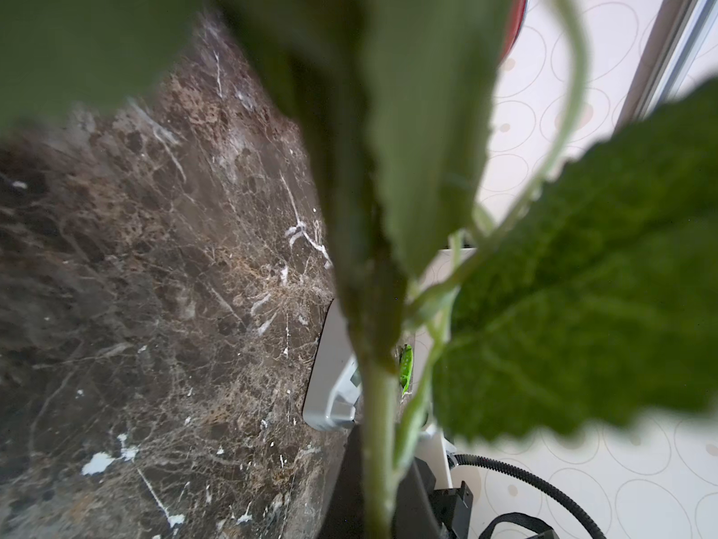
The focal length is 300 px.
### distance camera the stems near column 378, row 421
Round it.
around 7 centimeters

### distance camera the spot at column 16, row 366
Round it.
around 11 centimeters

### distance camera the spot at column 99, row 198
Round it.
around 13 centimeters

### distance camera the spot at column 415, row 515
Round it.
around 6 centimeters

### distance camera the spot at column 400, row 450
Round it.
around 8 centimeters

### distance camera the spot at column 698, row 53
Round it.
around 39 centimeters

